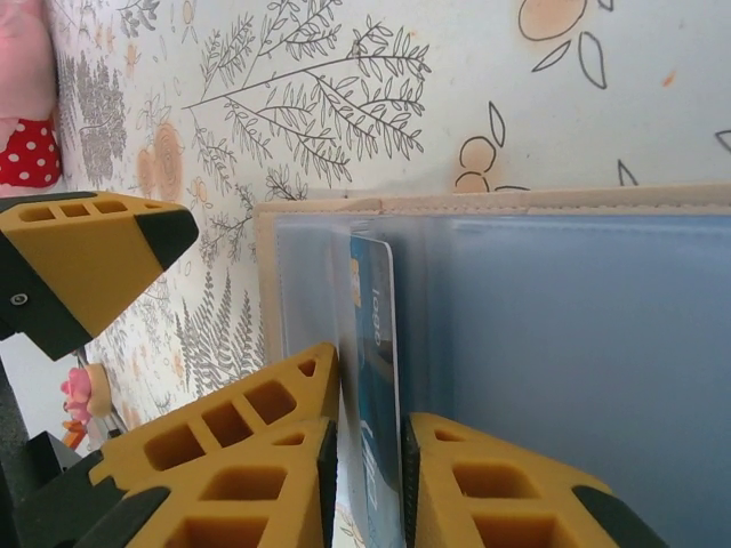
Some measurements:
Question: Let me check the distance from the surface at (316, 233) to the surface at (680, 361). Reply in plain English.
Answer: Somewhere around 10.2 cm.

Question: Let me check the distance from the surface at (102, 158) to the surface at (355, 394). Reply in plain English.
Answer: Somewhere around 33.1 cm.

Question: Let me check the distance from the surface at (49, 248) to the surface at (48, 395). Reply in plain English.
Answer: Somewhere around 57.8 cm.

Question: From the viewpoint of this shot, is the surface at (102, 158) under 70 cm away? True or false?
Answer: true

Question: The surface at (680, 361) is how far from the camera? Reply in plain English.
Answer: Around 7.3 cm.

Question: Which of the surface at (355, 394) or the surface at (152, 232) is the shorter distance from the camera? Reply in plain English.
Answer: The surface at (355, 394) sits closer.

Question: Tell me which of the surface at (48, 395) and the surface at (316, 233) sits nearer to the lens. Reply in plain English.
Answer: The closer one is the surface at (316, 233).

